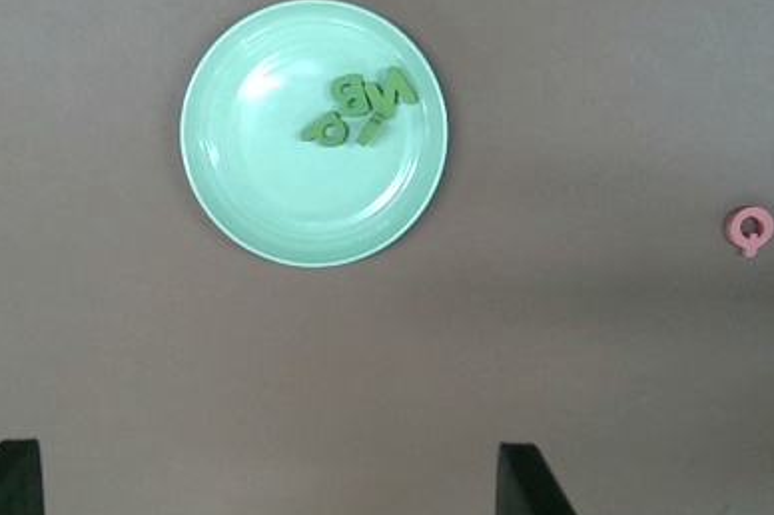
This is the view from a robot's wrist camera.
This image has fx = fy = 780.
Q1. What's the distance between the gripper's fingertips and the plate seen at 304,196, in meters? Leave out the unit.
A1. 0.443

